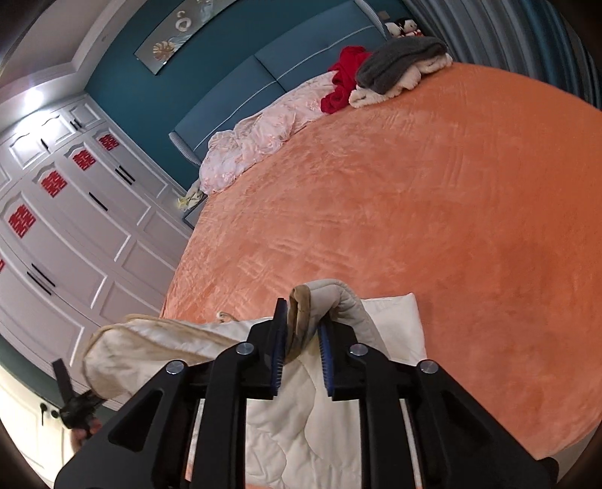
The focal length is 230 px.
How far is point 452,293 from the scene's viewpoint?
0.25 metres

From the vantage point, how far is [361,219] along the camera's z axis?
457mm

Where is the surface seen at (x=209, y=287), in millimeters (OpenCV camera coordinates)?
(-292, 141, 695)

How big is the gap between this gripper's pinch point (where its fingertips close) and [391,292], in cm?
23.0

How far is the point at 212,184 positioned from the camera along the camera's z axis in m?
1.45

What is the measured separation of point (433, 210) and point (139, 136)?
8.120ft

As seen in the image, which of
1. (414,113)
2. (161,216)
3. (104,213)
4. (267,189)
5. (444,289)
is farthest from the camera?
(161,216)

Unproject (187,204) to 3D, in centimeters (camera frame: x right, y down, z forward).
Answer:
(-106.6, -36.8, 198.5)

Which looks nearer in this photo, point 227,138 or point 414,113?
point 414,113

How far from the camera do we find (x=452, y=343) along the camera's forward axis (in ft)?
0.69

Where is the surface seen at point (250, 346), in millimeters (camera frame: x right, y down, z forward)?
(-18, 38, 78)

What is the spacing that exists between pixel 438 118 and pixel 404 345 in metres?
0.60

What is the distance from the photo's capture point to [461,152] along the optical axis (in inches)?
14.76

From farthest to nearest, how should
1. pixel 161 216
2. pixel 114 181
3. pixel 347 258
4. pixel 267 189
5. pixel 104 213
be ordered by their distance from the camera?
pixel 161 216, pixel 114 181, pixel 104 213, pixel 267 189, pixel 347 258

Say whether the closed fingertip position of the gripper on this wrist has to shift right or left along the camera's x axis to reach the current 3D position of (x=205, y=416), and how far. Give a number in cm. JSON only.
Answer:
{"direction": "left", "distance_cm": 2.7}

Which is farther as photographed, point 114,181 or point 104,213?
point 114,181

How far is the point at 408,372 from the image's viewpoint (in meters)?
0.07

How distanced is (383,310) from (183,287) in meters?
0.81

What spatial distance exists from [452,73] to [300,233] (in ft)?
3.05

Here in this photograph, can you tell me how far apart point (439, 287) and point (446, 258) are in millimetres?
47

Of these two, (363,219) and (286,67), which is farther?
(286,67)

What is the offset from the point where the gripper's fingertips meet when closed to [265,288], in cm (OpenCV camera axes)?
(-8.0, 6.4, 38.5)

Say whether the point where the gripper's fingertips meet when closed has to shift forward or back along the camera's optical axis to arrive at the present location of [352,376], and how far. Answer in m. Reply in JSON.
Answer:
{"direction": "back", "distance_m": 0.061}

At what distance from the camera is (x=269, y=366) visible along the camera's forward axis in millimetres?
72

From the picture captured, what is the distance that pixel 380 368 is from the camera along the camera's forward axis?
2.60 inches

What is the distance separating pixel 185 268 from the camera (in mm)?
961

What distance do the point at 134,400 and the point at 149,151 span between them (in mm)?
2504
